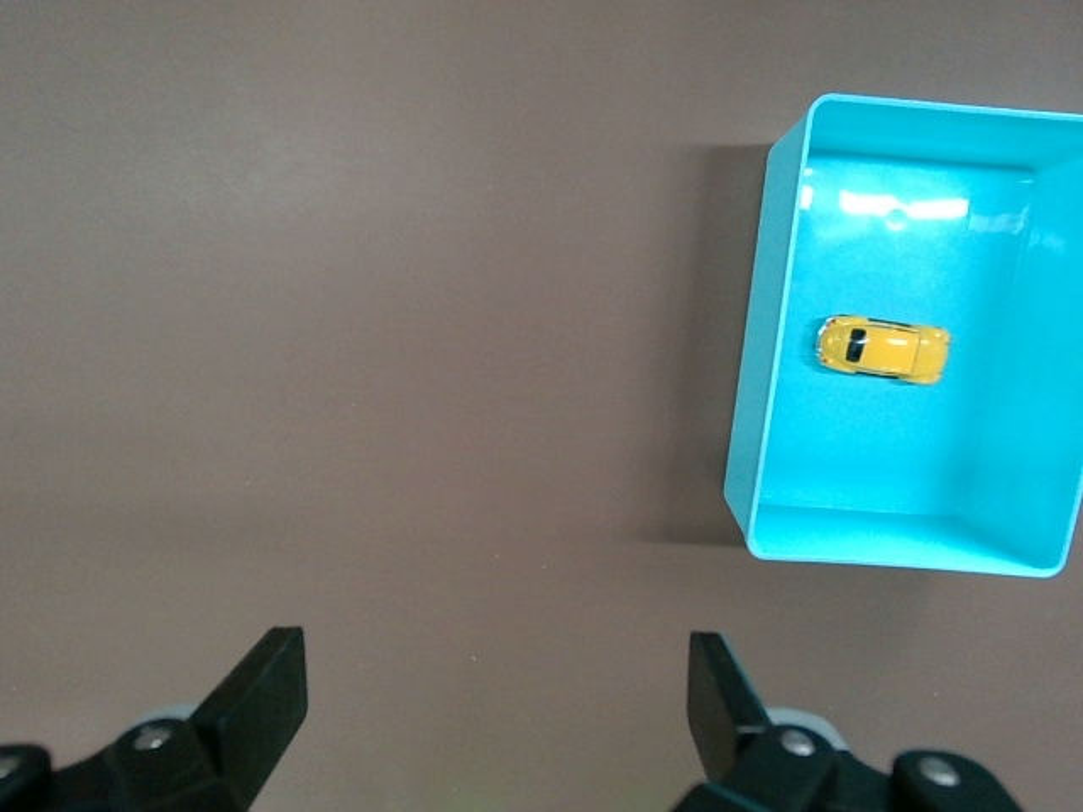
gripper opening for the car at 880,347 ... 1.8 in.
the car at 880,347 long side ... 4.0 in.
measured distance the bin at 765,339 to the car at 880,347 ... 4.6 in.
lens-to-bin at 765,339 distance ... 18.6 in.
